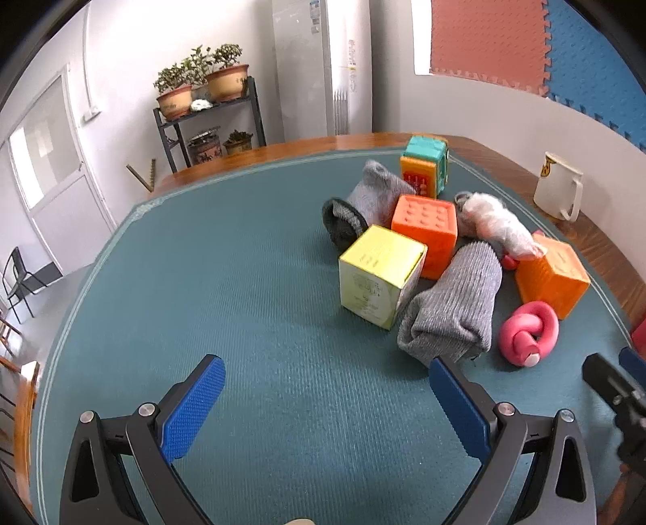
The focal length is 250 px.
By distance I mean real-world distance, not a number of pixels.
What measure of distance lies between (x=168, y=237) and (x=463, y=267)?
0.369 meters

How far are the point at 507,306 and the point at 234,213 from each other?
1.151 feet

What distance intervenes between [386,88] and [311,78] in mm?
413

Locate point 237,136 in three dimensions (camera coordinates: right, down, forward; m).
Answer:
(-0.526, -0.862, 1.223)

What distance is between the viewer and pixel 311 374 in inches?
6.30

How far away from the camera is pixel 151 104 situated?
3.356 ft

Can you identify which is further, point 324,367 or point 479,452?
point 324,367

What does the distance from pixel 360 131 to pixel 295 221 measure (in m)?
1.155

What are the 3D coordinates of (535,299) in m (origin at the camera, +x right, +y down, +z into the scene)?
(0.181, 0.016, 0.156)

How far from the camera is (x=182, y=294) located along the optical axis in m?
0.225

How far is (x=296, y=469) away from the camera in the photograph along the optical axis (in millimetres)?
115

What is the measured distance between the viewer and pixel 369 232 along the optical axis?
6.84 inches

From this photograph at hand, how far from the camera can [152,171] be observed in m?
1.339

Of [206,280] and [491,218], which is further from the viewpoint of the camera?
[206,280]

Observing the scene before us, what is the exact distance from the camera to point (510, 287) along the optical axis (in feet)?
0.635

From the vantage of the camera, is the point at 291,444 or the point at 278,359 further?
the point at 278,359

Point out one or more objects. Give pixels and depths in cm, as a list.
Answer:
- teal-orange toy (424, 170): 25.8 cm
- crumpled plastic bag (497, 224): 17.4 cm
- pink knotted toy (527, 333): 12.9 cm
- plant shelf (229, 103): 99.2 cm
- tall white air conditioner (323, 69): 83.8 cm
- teal mat (250, 323): 19.4 cm

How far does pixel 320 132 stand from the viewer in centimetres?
111.1
